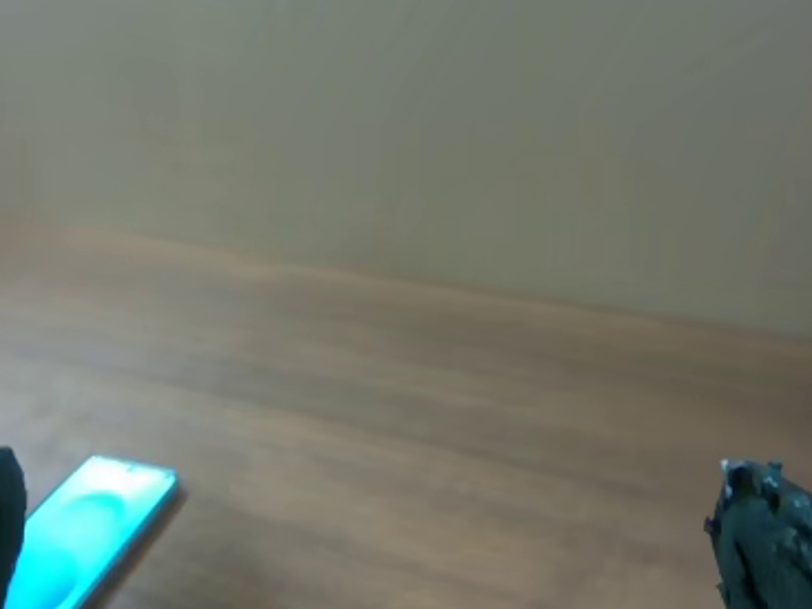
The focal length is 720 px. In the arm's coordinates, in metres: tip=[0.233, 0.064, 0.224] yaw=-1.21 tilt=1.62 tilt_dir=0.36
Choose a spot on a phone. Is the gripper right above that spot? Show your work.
Phone: pixel (109, 501)
Where the gripper would land: below the image
Offset right in the image ≈ -0.155 m
Offset up in the image ≈ 0.253 m
Image right, in the arm's axes = (cos(yaw), sin(yaw)) = (cos(-1.21), sin(-1.21)) = (0.353, -0.936)
Image up, in the arm's axes = (-sin(yaw), cos(yaw)) = (0.936, 0.353)
Move = offset right × image right + offset up × image up = -0.155 × (0.353, -0.936) + 0.253 × (0.936, 0.353) = (0.182, 0.234) m
New position = tip + move = (0.233, 0.064) + (0.182, 0.234) = (0.415, 0.298) m
Distance to move = √(0.182² + 0.234²) = 0.296 m
Lined up (within 0.02 m)? 0.296 ≥ 0.02, so no
